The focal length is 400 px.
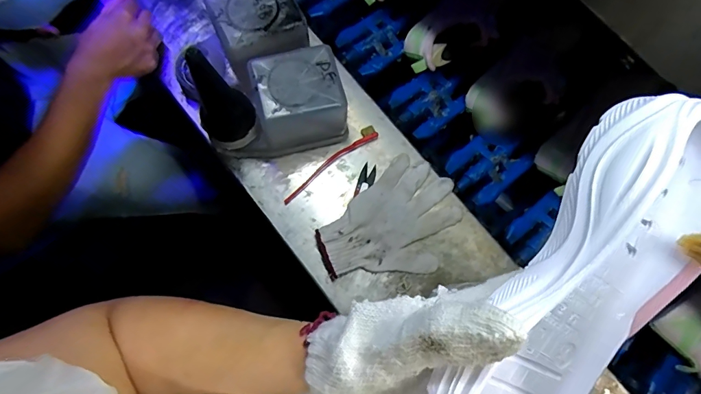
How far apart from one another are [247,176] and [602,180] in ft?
1.56

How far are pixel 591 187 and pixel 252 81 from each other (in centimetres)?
41.1

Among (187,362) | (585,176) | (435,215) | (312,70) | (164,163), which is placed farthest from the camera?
(164,163)

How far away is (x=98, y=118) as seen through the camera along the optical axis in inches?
21.31

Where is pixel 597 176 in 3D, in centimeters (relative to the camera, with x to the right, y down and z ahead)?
(11.9, -1.0, 19.3)

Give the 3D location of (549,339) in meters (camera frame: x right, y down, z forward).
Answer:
(0.104, 0.074, 0.210)

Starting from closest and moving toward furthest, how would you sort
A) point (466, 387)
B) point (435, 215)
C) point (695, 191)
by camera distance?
point (466, 387), point (695, 191), point (435, 215)

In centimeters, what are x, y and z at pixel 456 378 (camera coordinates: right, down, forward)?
(4.7, 8.1, 17.9)

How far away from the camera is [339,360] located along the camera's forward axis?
21.0 centimetres

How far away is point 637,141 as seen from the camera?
187 millimetres

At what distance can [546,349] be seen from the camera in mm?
211

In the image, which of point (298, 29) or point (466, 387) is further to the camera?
point (298, 29)

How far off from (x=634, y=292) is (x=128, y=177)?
0.79 meters

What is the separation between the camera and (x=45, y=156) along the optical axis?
1.661 ft

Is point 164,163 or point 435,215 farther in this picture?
point 164,163

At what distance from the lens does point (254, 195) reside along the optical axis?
570 mm

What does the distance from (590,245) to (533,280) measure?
3.0 cm

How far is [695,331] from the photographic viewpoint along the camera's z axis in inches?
21.53

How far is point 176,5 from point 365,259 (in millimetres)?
489

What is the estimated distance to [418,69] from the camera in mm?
642

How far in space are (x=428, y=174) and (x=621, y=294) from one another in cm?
37.7

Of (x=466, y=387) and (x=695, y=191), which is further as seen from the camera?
(x=695, y=191)

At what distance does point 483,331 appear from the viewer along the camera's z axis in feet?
0.54
